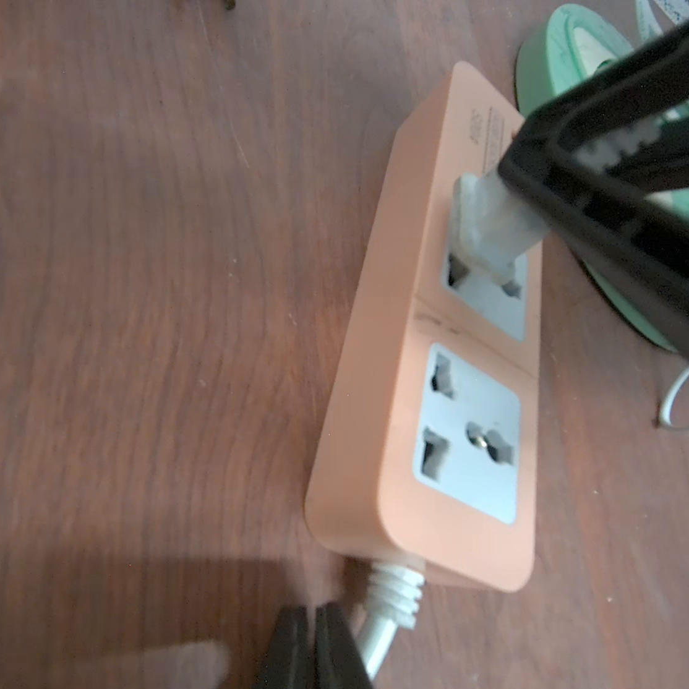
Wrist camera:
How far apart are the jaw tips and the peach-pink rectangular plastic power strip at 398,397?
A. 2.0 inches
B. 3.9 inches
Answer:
A. 2.0 inches
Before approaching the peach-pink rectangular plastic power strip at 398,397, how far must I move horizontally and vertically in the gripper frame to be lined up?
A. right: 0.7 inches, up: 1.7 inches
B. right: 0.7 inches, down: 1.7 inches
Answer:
A. right: 0.7 inches, up: 1.7 inches
